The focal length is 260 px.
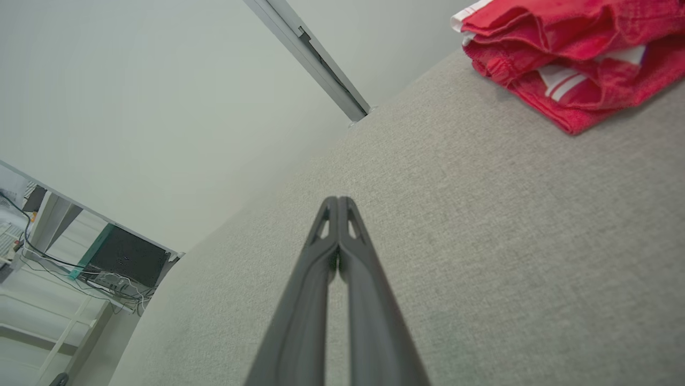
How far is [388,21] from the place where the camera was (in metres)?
0.56

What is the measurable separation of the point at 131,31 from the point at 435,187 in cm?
75.1

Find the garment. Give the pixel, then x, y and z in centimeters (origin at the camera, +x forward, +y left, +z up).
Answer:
(562,65), at (18.2, -16.0, 8.9)

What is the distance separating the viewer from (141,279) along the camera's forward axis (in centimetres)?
179.7

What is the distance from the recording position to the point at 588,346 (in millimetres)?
110

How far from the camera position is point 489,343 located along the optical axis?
0.443ft

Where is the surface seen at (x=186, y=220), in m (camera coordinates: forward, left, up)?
(1.002, 0.592, -0.119)

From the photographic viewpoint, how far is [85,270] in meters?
1.56

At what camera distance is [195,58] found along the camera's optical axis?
615 millimetres

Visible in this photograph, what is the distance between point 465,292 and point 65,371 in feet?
9.51

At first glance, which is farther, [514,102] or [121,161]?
[121,161]

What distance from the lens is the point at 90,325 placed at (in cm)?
201.6

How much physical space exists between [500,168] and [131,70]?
0.82 m

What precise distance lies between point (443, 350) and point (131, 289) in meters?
2.31

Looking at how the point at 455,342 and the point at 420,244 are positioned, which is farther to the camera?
the point at 420,244

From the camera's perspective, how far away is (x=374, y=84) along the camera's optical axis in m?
0.66

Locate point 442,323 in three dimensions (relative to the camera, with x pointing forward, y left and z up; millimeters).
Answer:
(155, -62, -80)

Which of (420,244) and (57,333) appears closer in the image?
(420,244)
